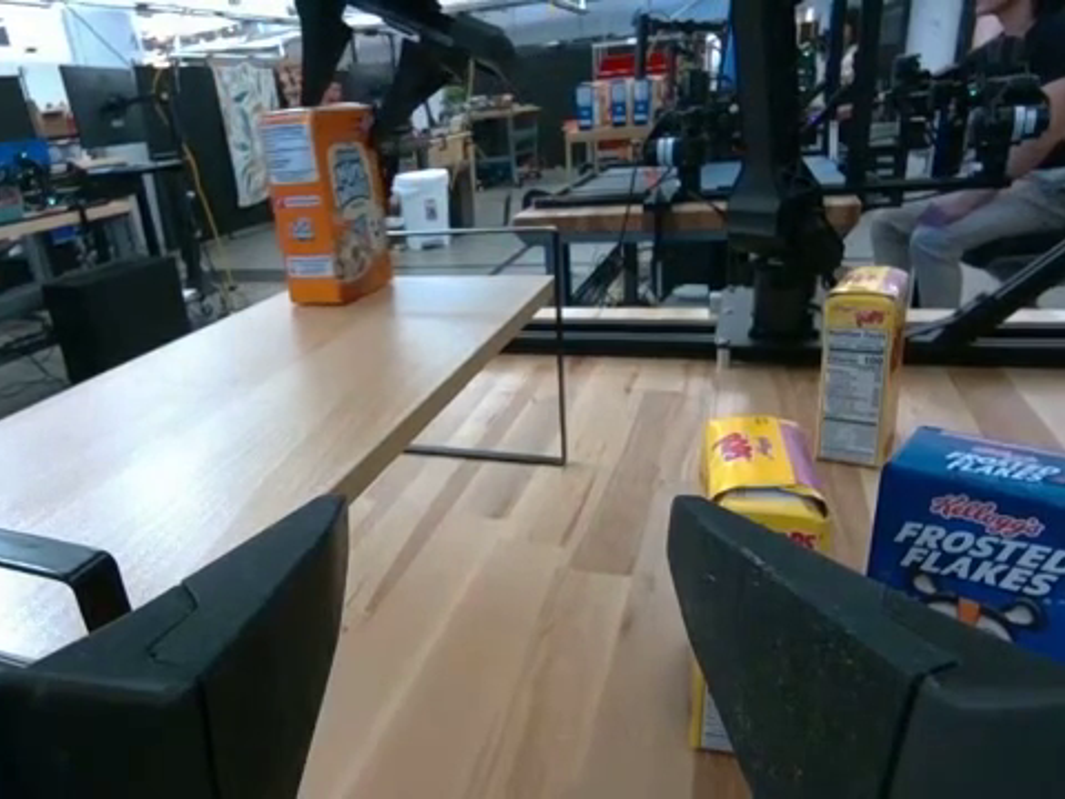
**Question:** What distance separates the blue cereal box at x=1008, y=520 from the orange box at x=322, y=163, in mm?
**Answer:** 385mm.

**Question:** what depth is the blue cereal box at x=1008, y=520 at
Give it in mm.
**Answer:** 247mm.

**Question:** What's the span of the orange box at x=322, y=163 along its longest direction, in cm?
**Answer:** 11.8cm.

